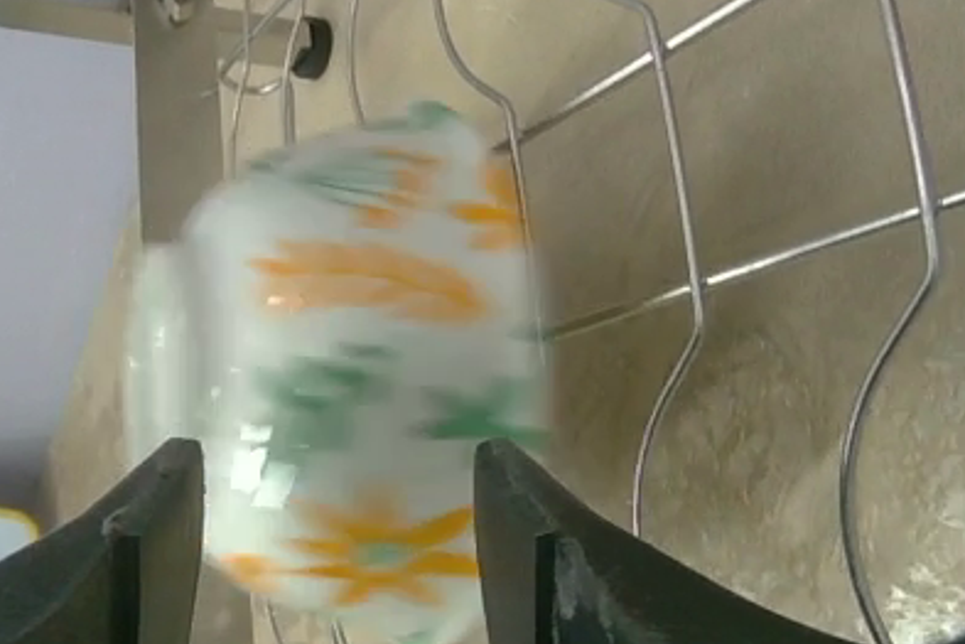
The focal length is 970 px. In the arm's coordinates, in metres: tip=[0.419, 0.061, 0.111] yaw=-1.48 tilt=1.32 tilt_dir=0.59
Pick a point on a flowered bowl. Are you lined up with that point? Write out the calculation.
Flowered bowl: pixel (332, 328)
Where the gripper would land if lowered vertically: (379, 462)
Offset right in the image ≈ -0.002 m
Offset up in the image ≈ 0.021 m
Image right, in the arm's axes = (cos(yaw), sin(yaw)) = (cos(-1.48), sin(-1.48)) = (0.091, -0.996)
Image up, in the arm's axes = (-sin(yaw), cos(yaw)) = (0.996, 0.091)
Move = offset right × image right + offset up × image up = -0.002 × (0.091, -0.996) + 0.021 × (0.996, 0.091) = (0.021, 0.004) m
New position = tip + move = (0.419, 0.061) + (0.021, 0.004) = (0.440, 0.065) m
Distance to move = √(0.021² + 0.004²) = 0.021 m
Lined up (within 0.02 m)? 0.021 ≥ 0.02, so no
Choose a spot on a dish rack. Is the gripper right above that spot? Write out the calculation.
Dish rack: pixel (774, 13)
Where the gripper would land if lowered vertically: (379, 462)
Offset right in the image ≈ 0.012 m
Offset up in the image ≈ 0.090 m
Image right, in the arm's axes = (cos(yaw), sin(yaw)) = (cos(-1.48), sin(-1.48)) = (0.091, -0.996)
Image up, in the arm's axes = (-sin(yaw), cos(yaw)) = (0.996, 0.091)
Move = offset right × image right + offset up × image up = 0.012 × (0.091, -0.996) + 0.090 × (0.996, 0.091) = (0.091, -0.004) m
New position = tip + move = (0.419, 0.061) + (0.091, -0.004) = (0.510, 0.057) m
Distance to move = √(0.091² + (-0.004)²) = 0.091 m
Lined up (within 0.02 m)? 0.091 ≥ 0.02, so no
